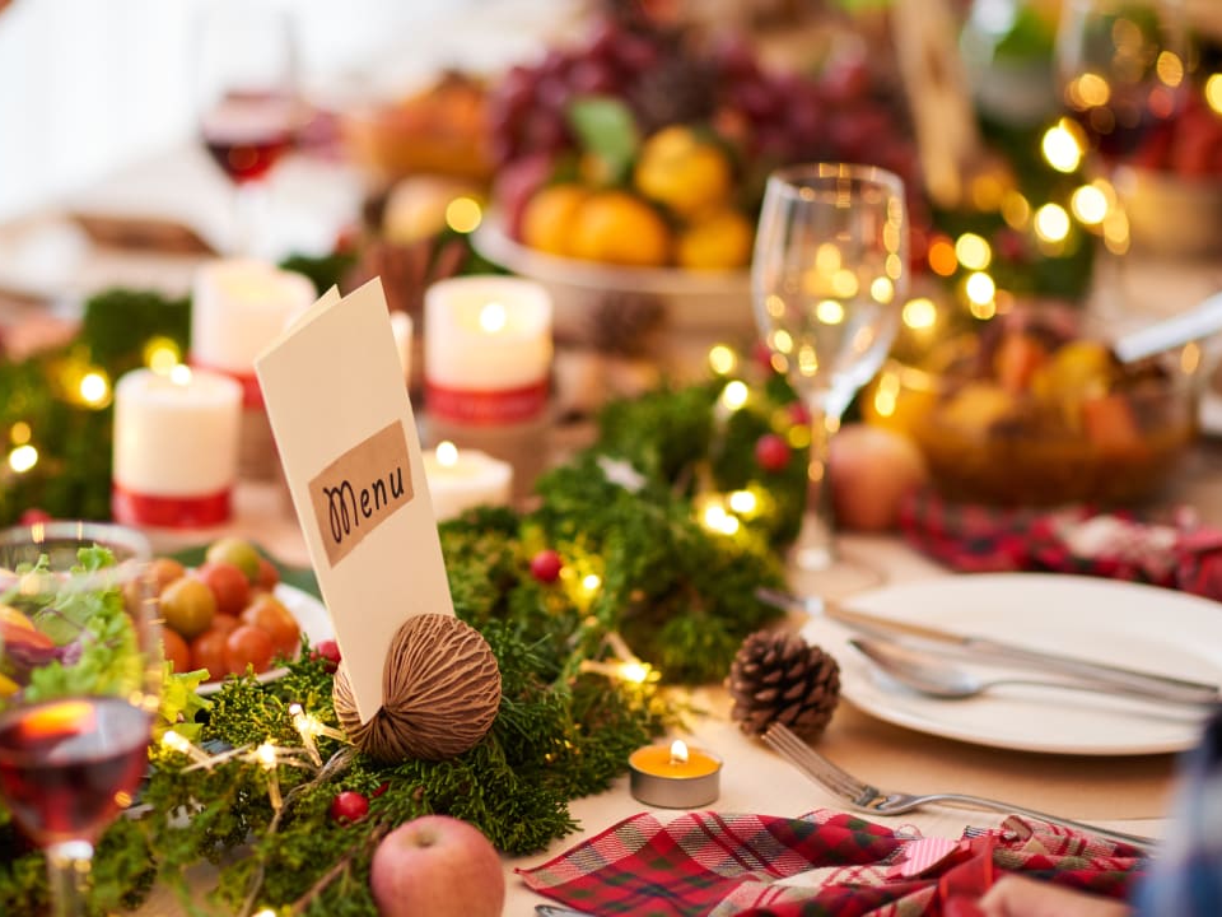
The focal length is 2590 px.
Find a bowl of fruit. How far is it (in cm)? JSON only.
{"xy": [665, 168], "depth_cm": 178.5}
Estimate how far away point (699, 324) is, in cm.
175.5
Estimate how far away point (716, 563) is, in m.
1.295
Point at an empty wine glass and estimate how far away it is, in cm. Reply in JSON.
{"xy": [829, 316], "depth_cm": 134.5}
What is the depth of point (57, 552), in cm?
92.9
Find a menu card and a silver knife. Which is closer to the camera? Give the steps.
Menu card: at (354, 476), depth ≈ 104.9 cm
Silver knife: at (998, 650), depth ≈ 120.8 cm
Depths: 104.9 < 120.8
Answer: menu card
